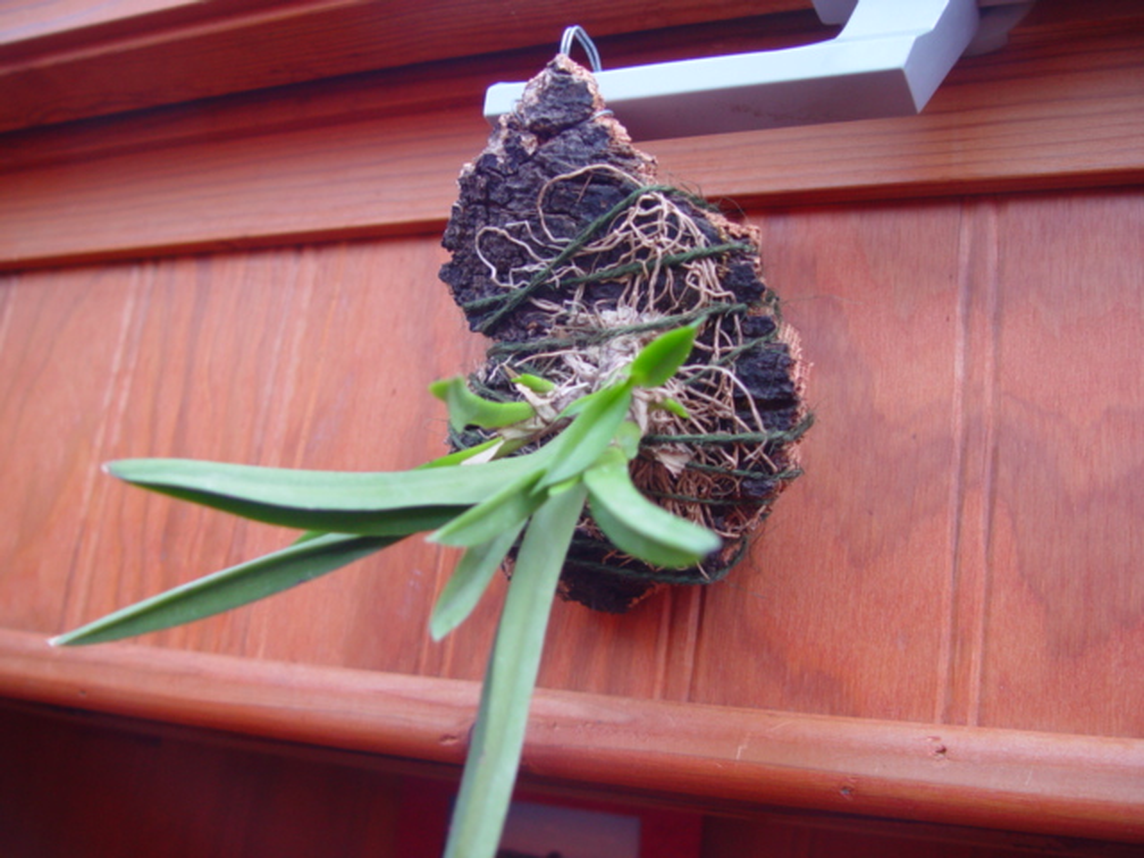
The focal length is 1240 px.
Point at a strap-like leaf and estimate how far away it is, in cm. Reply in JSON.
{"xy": [331, 490], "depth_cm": 37.0}
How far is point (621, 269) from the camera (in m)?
0.468
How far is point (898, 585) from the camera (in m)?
0.496
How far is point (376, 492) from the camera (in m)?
0.376
